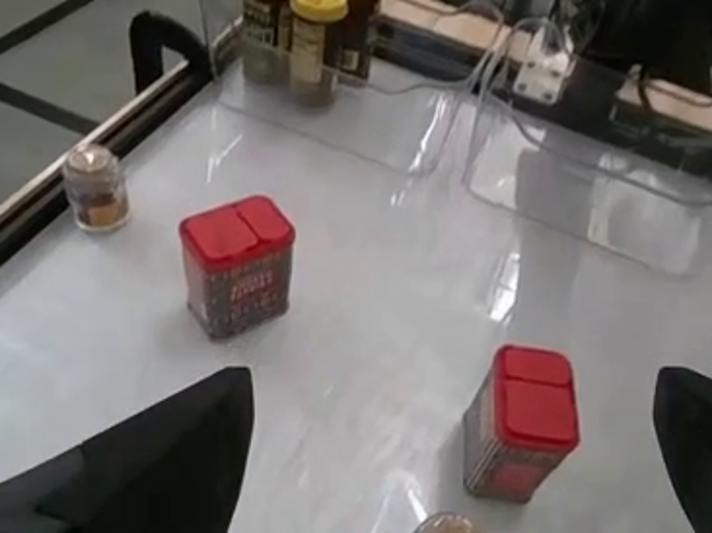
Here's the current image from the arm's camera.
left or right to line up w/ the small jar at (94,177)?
It's left for the small jar at (94,177).
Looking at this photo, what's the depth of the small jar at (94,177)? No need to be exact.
I'd estimate 450 mm.
